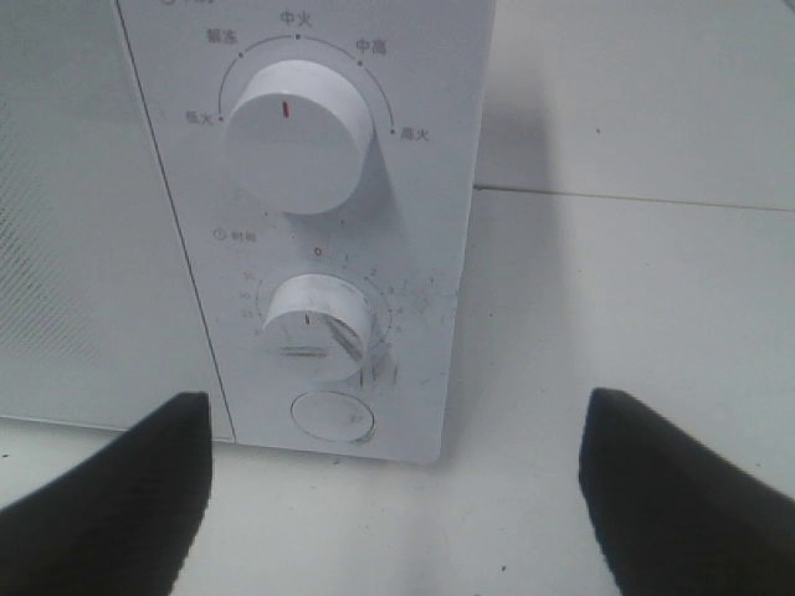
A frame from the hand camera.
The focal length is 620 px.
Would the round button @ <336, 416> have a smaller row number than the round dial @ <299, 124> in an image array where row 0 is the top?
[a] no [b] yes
[a]
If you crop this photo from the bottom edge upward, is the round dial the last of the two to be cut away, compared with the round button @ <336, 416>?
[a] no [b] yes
[b]
